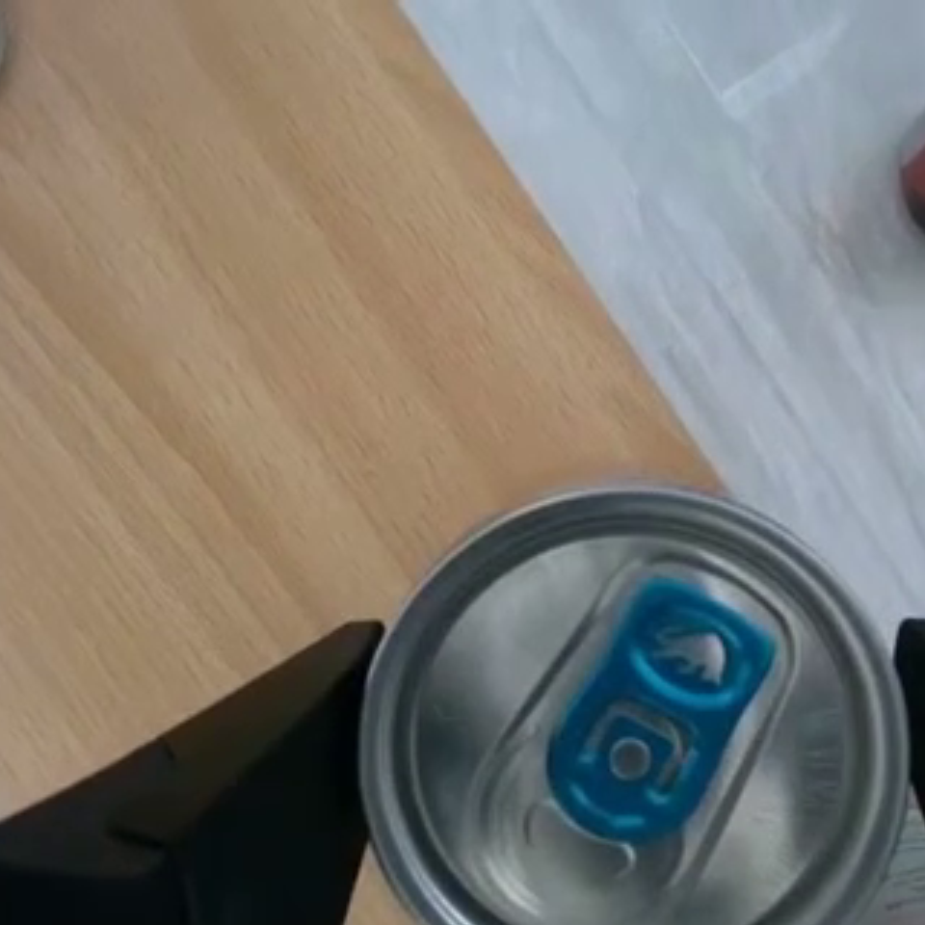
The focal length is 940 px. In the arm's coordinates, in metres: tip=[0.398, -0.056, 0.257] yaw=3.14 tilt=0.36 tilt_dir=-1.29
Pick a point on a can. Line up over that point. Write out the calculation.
Can: pixel (631, 758)
Where the gripper would land: (648, 679)
Error right in the image: about -0.001 m
Error up in the image: about -0.004 m
Image right, in the arm's axes = (cos(yaw), sin(yaw)) = (cos(3.14), sin(3.14)) = (-1.000, 0.002)
Image up, in the arm's axes = (-sin(yaw), cos(yaw)) = (-0.002, -1.000)
Move = error right * image right + error up * image up = -0.001 * (-1.000, 0.002) + (-0.004) * (-0.002, -1.000) = (0.001, 0.004) m
Target = tip + move = (0.398, -0.056) + (0.001, 0.004) = (0.399, -0.052) m
Length of the move = sqrt(0.001^2 + 0.004^2) = 0.004 m
Lined up to begin with (within 0.02 m)? 0.004 < 0.02, so yes
